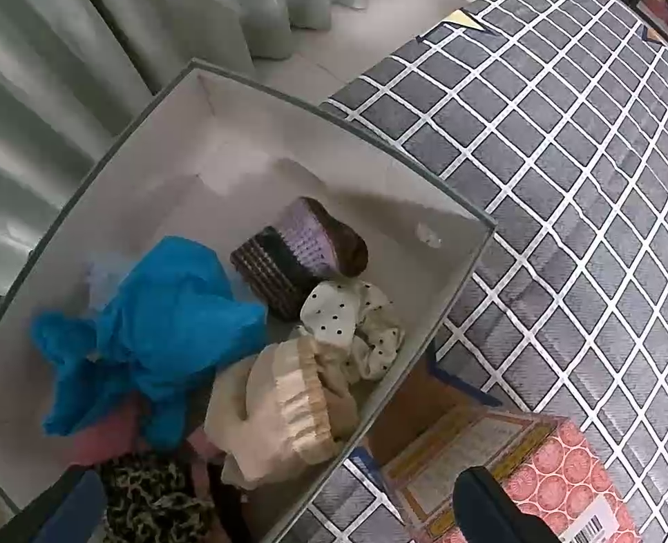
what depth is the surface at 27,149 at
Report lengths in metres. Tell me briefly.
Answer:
0.611 m or so.
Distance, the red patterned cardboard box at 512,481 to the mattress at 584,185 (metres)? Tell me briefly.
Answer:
Close to 0.288 m.
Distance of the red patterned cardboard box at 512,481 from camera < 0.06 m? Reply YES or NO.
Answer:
NO
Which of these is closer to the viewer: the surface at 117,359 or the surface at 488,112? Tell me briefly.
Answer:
The surface at 117,359, I think.
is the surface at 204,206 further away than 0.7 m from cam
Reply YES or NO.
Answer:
NO
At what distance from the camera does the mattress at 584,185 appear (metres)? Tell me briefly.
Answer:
About 0.322 m from the camera.
